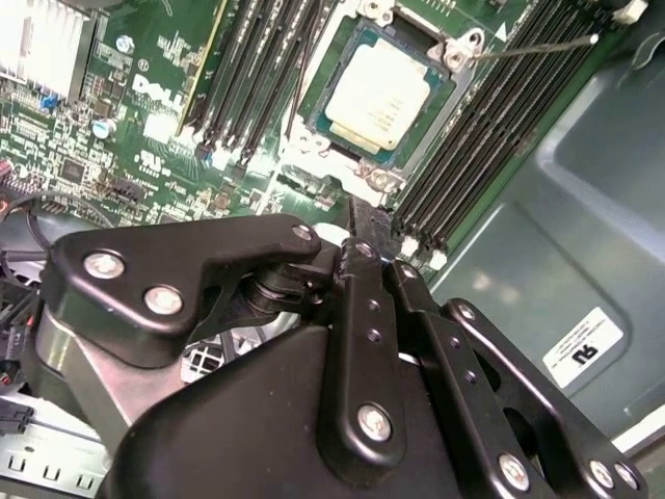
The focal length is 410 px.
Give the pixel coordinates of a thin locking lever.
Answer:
(540, 47)

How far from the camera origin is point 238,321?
10.6 cm

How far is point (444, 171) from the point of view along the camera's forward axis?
231 mm

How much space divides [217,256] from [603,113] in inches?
7.98

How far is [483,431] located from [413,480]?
0.64 inches

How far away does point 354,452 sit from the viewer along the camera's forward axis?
0.190 feet

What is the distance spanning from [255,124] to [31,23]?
0.356 ft

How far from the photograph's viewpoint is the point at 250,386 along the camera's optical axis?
67mm

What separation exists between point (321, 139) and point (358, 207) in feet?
0.24

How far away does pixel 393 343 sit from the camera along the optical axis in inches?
3.38

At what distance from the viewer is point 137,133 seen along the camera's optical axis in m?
0.22

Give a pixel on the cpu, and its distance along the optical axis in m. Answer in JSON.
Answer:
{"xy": [379, 94], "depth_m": 0.204}

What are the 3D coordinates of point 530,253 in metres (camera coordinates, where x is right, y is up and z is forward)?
(0.097, -0.003, 0.198)

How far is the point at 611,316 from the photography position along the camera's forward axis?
146mm

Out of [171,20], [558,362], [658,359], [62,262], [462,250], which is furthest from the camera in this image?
[462,250]

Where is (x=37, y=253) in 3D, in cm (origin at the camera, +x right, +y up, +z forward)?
(-16.8, -0.3, 23.3)

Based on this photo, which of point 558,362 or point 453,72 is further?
point 453,72

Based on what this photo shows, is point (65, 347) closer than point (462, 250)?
Yes

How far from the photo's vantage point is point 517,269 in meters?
0.20
